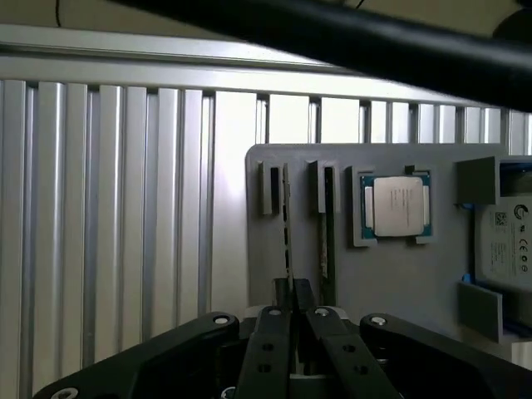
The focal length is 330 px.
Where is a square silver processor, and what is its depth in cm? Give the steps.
Location: (400, 208)
Edge pixels: (400, 176), (400, 236)
Span in pixels = 236 − 176 = 60 px
Actual span ≈ 4.3 cm
Distance from the camera = focal length × actual span ÷ span in pixels = 330 × 4.3 ÷ 60 = 23.6 cm
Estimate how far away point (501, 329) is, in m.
0.214
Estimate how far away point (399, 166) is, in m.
0.249
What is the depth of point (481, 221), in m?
0.241
